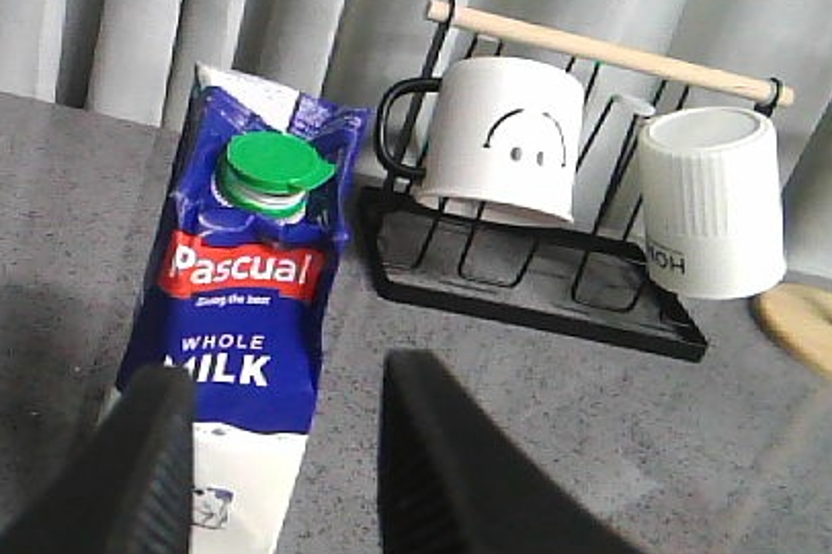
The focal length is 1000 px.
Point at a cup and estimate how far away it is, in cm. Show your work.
Location: (710, 175)
Opposite edges: (703, 109), (718, 298)
Size in the image = √((718 − 703)² + (298 − 109)²) = 190 px
Physical size ≈ 11.7 cm
Depth = focal length × physical size ÷ size in the image = 1000 × 11.7 ÷ 190 = 61.6 cm
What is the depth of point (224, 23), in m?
0.739
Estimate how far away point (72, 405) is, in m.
0.478
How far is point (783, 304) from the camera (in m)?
0.774
